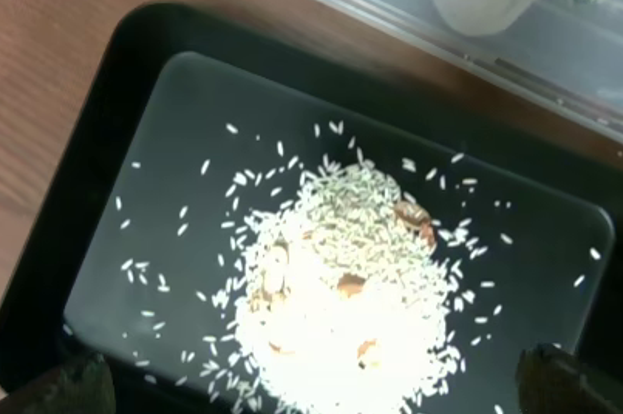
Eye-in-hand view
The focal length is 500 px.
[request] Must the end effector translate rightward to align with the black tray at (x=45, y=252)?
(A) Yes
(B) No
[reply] B
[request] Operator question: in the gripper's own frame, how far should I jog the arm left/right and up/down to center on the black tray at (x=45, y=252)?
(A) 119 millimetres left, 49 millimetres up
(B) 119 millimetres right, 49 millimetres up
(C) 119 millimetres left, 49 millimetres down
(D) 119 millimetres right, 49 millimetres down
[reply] C
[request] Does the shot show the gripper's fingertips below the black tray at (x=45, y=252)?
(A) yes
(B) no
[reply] A
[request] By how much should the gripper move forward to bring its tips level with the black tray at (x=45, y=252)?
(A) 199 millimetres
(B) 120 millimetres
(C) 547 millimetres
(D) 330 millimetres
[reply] B
